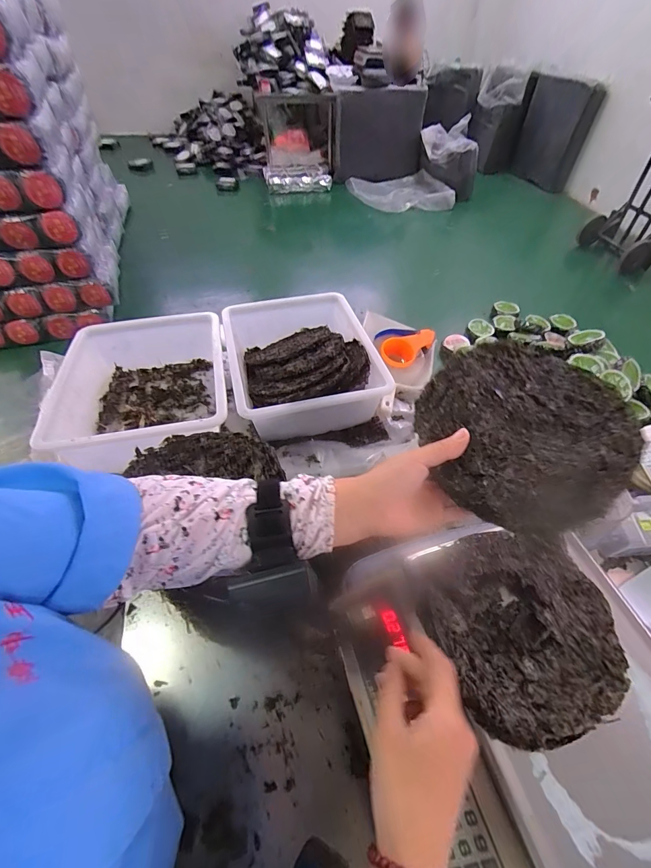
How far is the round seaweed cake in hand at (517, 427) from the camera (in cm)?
36.3
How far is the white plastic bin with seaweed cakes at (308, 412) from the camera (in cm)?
79.7
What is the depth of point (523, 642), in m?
0.391
